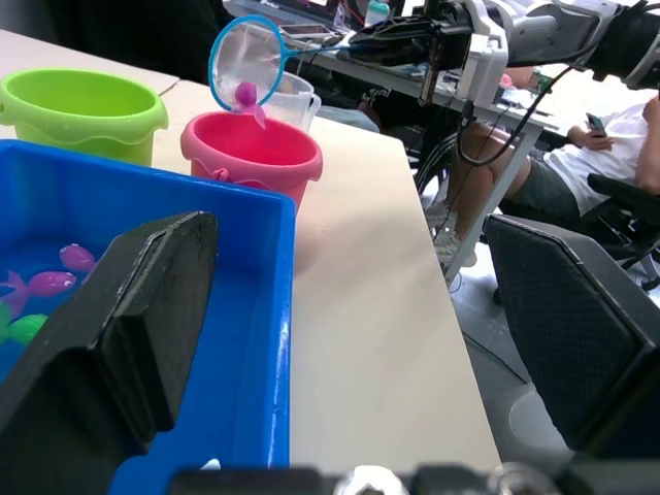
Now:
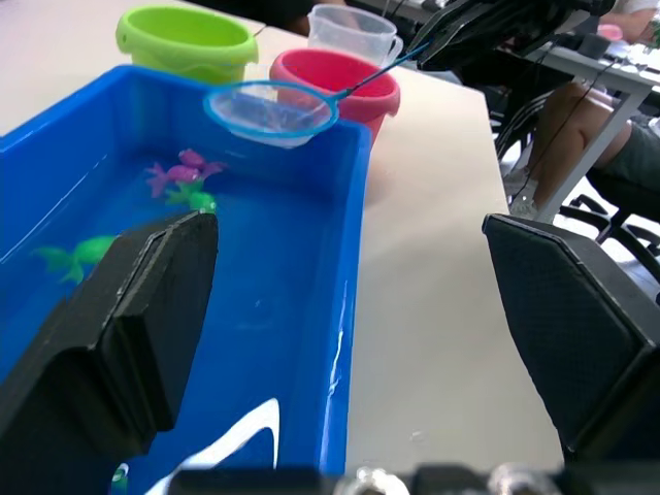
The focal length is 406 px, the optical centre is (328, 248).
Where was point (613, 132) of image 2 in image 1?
[516, 167]
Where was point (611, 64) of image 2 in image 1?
[507, 108]
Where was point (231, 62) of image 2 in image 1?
[135, 131]
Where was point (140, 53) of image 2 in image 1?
[23, 125]
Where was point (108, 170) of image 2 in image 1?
out of view
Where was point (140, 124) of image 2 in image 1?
[26, 206]
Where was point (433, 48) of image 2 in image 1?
moved
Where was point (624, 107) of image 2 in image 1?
[523, 145]
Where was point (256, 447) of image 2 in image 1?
out of view
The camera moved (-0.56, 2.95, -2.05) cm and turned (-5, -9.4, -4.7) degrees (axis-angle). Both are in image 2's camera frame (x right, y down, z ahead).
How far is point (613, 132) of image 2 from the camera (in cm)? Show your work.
In image 1: (516, 167)
Lens distortion: small
With the camera's turn undone = (516, 167) rotated by (5, 9.4, 4.7) degrees = (618, 140)
Disparity in y = 140 - 132 = 8 px, too small to triangulate
Estimated depth ≈ 109.5 cm
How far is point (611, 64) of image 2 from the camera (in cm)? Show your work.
In image 1: (507, 108)
Lens distortion: small
With the camera's turn undone = (507, 108) rotated by (5, 9.4, 4.7) degrees = (617, 71)
Disparity in y = 71 - 64 = 7 px, too small to triangulate
Estimated depth ≈ 99.9 cm
